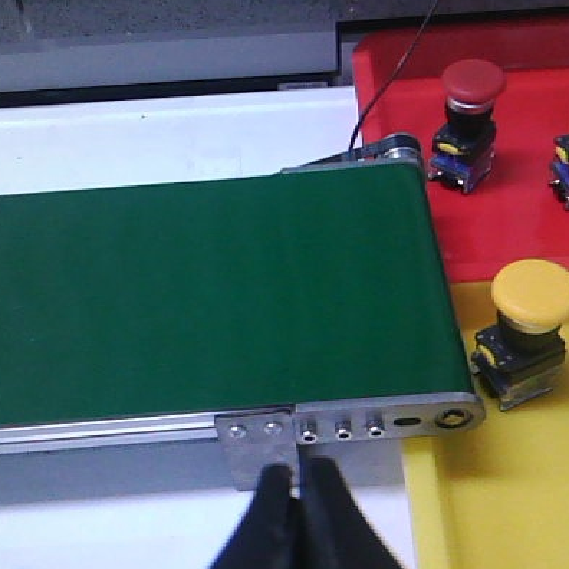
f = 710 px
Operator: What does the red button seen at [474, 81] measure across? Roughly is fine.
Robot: 35 millimetres
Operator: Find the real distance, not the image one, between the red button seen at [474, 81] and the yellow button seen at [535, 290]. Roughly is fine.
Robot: 159 millimetres
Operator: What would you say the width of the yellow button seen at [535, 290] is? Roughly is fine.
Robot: 36 millimetres
